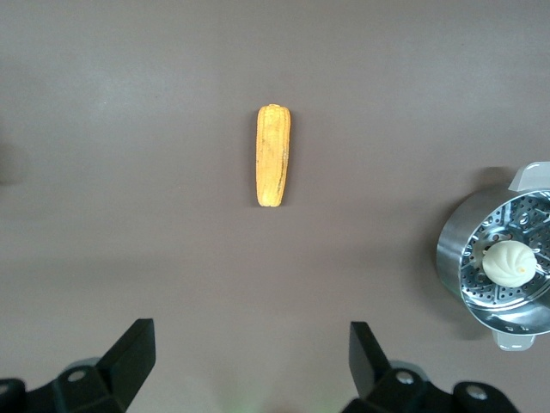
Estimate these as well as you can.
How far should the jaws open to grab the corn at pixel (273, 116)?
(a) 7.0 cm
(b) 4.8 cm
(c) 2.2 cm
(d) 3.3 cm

b

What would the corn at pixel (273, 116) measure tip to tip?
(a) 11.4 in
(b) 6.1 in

b

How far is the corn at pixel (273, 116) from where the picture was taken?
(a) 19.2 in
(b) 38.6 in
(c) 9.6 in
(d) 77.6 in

a

